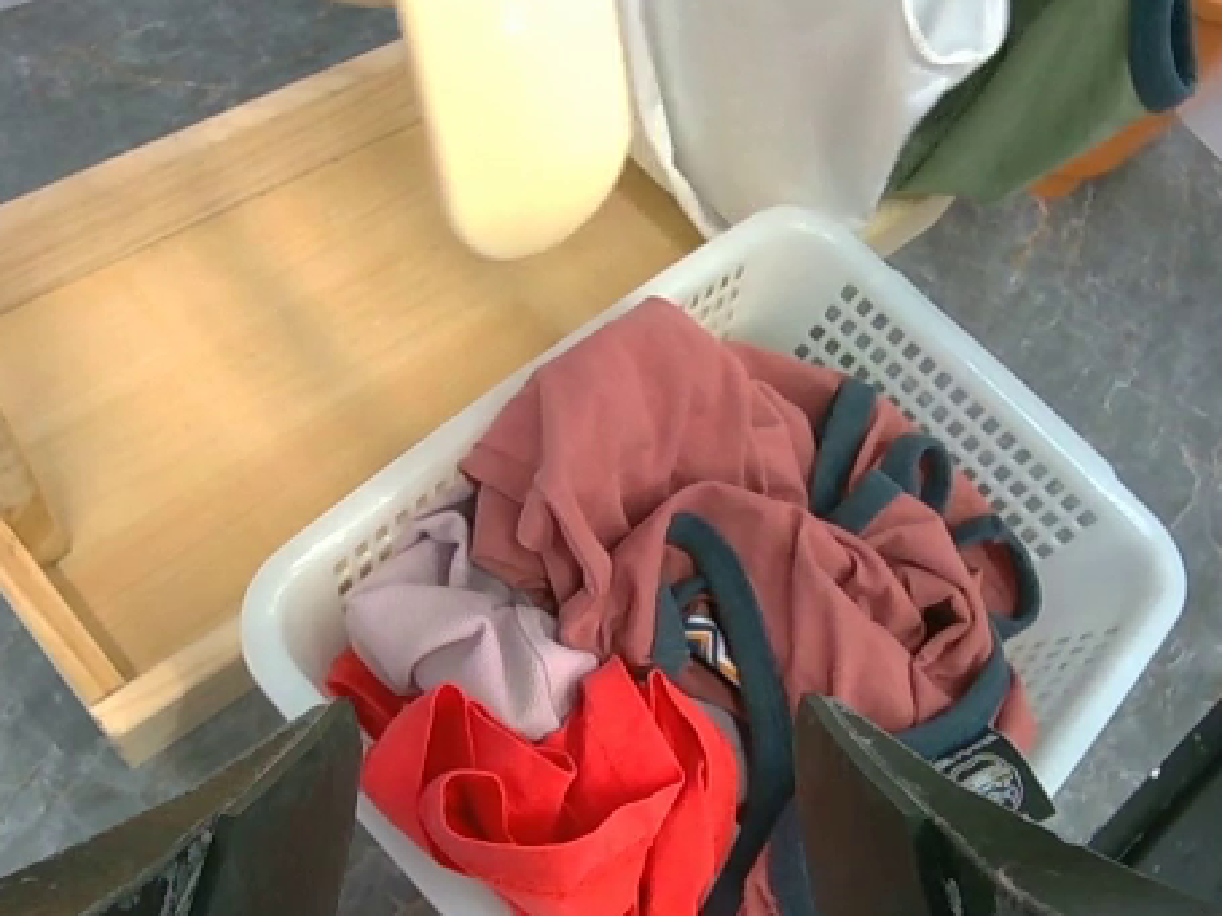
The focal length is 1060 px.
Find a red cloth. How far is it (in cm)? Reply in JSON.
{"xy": [602, 801], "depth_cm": 36.3}
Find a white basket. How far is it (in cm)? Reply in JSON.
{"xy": [788, 280], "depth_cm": 51.7}
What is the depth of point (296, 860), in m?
0.119
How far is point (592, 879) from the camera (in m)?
0.337
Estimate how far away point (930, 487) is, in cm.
47.8
